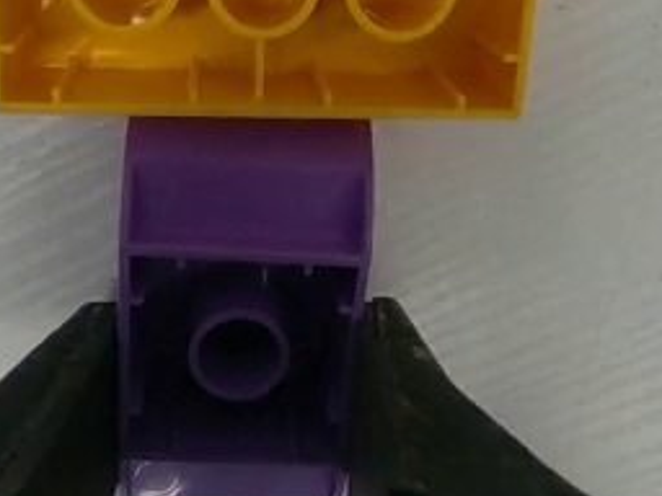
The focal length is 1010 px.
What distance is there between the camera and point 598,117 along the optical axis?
14.7 cm

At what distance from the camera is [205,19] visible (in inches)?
4.80

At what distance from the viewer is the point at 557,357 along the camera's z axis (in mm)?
162

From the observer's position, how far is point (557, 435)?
0.17 meters

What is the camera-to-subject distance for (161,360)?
0.14 meters

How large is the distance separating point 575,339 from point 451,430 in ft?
0.23

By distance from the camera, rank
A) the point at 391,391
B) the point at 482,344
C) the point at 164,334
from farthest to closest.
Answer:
the point at 482,344 > the point at 164,334 > the point at 391,391

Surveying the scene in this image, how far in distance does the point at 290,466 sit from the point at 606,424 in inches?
2.34

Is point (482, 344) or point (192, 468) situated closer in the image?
point (192, 468)

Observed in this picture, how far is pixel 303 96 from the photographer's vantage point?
4.77 inches

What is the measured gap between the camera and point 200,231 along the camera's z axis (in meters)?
0.12

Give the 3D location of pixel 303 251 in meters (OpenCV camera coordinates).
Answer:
(-0.003, 0.000, 0.123)

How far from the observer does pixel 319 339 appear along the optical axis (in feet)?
0.45

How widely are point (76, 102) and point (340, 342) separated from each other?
4.6cm

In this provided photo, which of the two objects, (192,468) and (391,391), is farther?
(192,468)

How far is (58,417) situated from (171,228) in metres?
0.03

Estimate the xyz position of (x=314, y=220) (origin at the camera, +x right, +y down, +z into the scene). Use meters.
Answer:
(-0.002, -0.003, 0.126)

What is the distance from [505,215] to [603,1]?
0.109 feet

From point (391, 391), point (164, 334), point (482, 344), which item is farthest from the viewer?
point (482, 344)

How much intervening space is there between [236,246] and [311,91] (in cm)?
2.1

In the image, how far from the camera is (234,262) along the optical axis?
0.13m

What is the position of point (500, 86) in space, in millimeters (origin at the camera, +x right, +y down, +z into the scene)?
(20, -20, 123)

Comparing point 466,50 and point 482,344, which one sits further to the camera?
point 482,344
